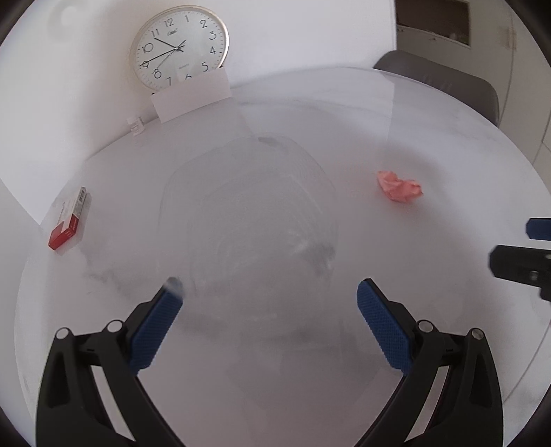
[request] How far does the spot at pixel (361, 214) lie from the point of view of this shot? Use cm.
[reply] 20.3 cm
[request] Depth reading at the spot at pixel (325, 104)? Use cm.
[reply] 35.9 cm
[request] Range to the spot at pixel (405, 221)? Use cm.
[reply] 18.9 cm
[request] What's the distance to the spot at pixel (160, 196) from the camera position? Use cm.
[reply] 26.8 cm
